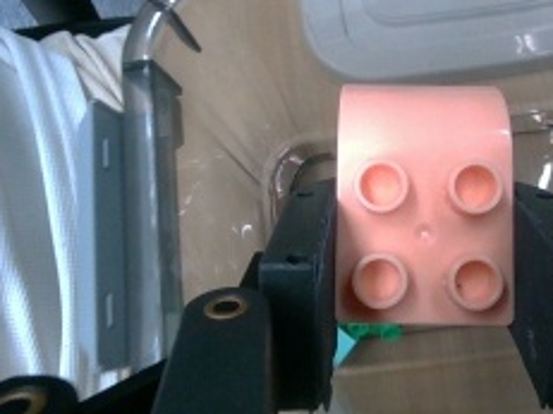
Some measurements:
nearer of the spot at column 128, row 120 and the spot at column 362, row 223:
spot at column 362, row 223
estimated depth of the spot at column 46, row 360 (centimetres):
29
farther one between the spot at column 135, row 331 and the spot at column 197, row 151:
spot at column 197, row 151
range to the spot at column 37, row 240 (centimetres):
31
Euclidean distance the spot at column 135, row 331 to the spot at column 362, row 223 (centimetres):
9
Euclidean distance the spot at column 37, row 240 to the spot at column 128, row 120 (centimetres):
16
